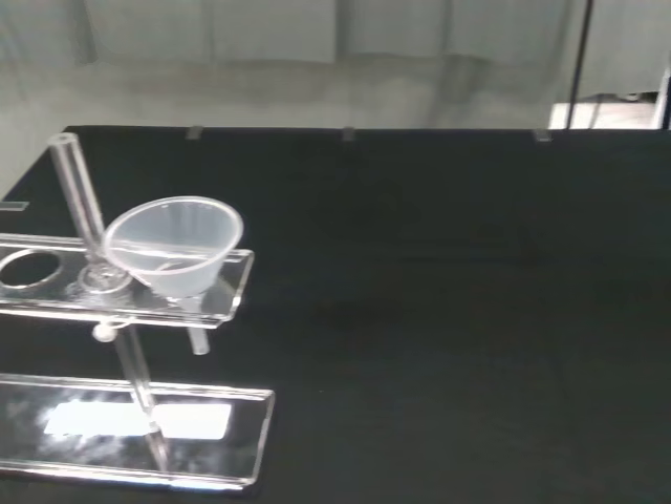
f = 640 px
How far does the camera sit from the funnel near (172,244)?
=> 462 mm
I want to know how far point (401,204) is from the camera.
=> 851 mm
Seen from the camera, which is farther off, point (94,268) or point (615,224)?
=> Point (615,224)
Could you figure out which of point (262,363) and point (445,40) is farther away?
=> Point (445,40)
Could you estimate how far point (587,436) is from the camera?
=> 558 mm
How far off is the funnel near (172,244) from point (94,268)?
=> 55 mm
